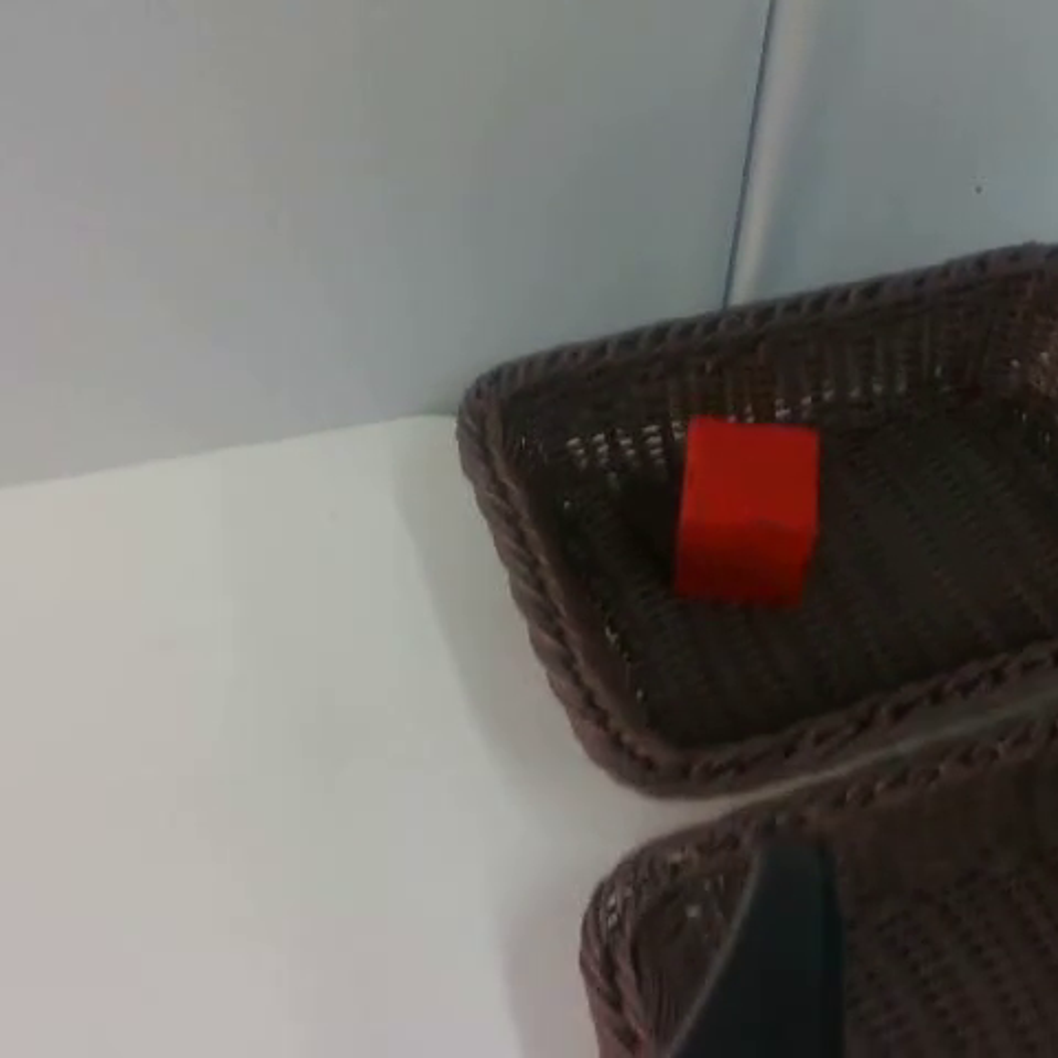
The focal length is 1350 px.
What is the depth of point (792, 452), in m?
0.499
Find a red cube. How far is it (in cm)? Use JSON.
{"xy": [746, 534], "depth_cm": 48.1}
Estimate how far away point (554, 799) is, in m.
0.487
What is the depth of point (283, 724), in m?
0.493
